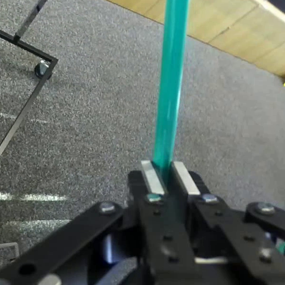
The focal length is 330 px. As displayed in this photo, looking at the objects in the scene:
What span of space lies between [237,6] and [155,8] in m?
0.870

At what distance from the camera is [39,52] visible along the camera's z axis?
163.8 cm

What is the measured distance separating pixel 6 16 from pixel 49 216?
1.176 metres

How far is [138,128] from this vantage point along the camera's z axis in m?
2.244

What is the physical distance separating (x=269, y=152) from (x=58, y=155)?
274.0 centimetres

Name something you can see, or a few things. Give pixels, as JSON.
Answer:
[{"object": "teal-green hanger", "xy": [170, 77]}]

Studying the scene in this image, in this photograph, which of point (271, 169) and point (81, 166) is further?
point (271, 169)

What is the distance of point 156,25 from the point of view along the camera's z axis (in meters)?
3.114

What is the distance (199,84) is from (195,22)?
2.137 feet

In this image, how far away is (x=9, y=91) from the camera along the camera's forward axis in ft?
5.245

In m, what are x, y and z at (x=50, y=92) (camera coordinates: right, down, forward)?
(-0.523, -0.283, 1.804)

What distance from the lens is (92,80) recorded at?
211.2cm

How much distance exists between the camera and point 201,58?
354.1 centimetres

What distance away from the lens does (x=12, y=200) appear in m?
1.372

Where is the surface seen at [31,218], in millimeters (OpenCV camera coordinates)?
(-494, 342, 1404)

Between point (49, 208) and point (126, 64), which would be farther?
point (126, 64)

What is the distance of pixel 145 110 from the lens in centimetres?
240.6

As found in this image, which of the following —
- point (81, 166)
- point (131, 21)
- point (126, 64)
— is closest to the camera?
point (81, 166)
